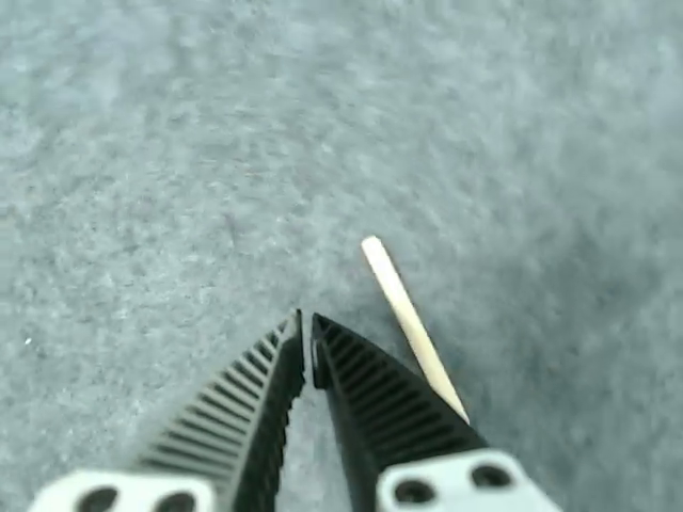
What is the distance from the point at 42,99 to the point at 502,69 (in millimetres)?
139

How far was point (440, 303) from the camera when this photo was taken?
0.150 m

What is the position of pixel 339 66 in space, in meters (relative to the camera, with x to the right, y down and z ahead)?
(-0.001, -0.058, 0.148)

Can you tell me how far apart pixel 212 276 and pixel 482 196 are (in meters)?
0.087

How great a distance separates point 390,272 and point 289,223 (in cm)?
3.4

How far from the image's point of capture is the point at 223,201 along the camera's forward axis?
14.6cm

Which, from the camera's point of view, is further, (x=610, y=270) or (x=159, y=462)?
(x=610, y=270)

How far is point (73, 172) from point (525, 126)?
13.8 centimetres

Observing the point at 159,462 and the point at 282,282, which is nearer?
the point at 159,462

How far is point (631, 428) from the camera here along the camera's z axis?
0.503ft

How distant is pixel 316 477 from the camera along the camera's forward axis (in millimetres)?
147

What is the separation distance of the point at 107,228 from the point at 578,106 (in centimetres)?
14.9

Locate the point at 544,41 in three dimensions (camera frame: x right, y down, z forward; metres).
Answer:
(0.063, -0.068, 0.151)

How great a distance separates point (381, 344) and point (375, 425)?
61mm

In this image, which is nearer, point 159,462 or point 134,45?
point 159,462

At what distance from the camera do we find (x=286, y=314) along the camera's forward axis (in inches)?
5.80

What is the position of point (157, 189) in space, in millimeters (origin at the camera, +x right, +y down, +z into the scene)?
(-55, -21, 145)

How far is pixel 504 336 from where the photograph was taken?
15.1 cm

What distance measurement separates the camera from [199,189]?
0.478ft

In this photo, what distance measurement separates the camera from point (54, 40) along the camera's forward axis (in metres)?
0.143

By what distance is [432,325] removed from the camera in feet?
0.491
